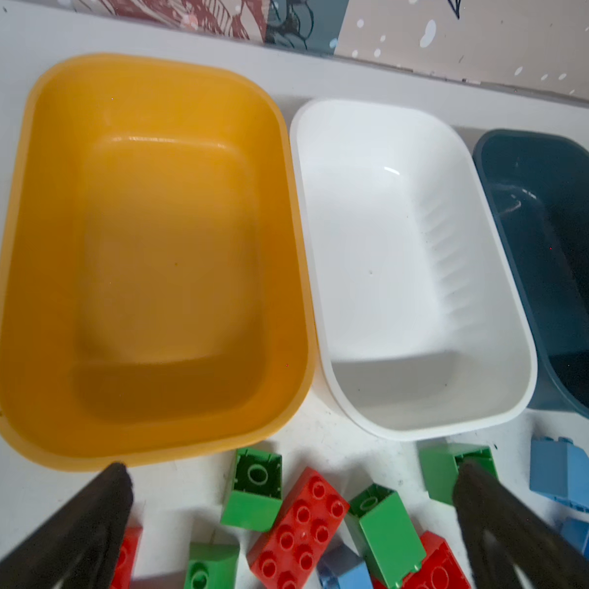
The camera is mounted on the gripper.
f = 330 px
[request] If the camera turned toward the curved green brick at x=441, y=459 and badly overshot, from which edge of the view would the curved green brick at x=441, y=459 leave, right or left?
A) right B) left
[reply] B) left
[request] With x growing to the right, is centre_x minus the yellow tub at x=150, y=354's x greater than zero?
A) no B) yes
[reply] B) yes
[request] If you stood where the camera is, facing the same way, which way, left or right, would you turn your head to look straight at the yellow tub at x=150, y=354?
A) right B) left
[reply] B) left
